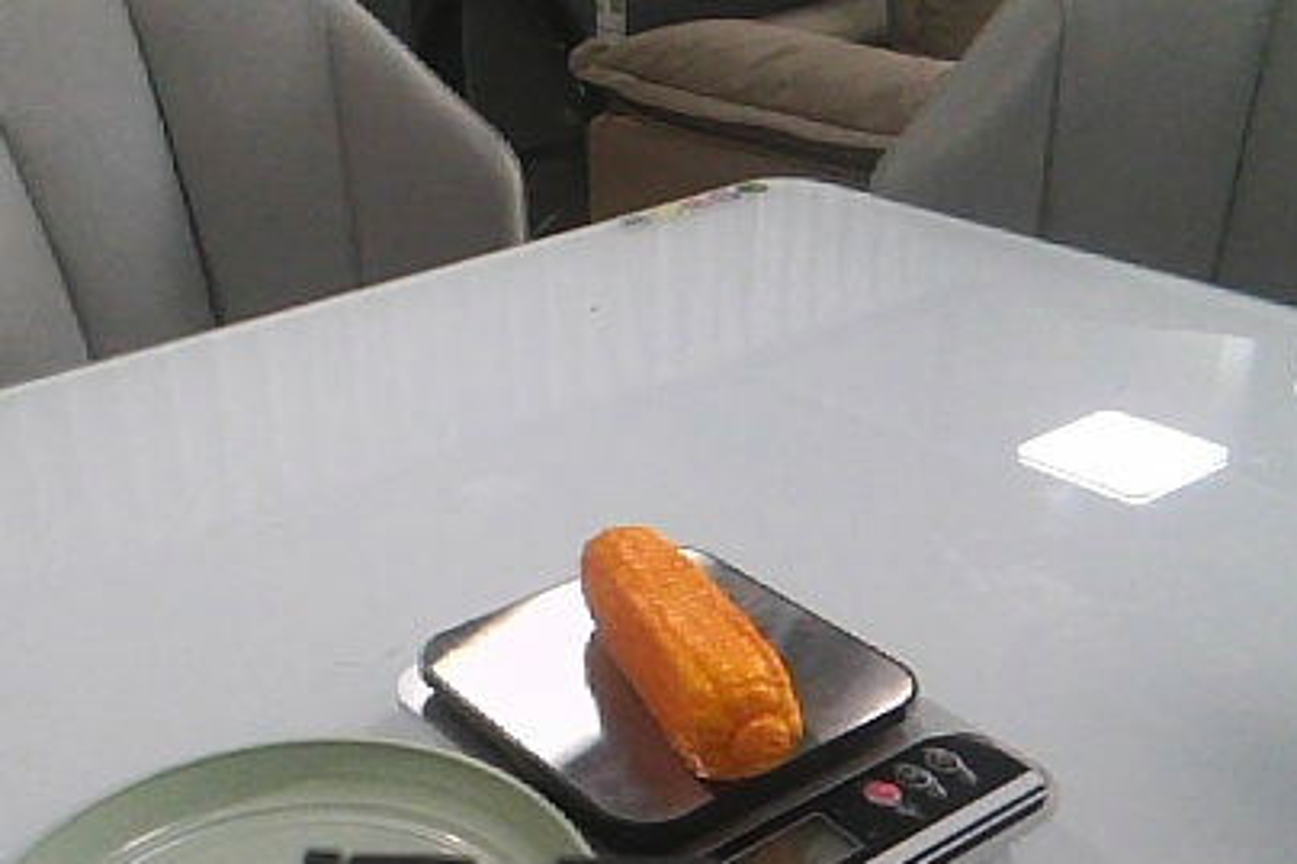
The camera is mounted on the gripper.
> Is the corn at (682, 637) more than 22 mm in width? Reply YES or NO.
YES
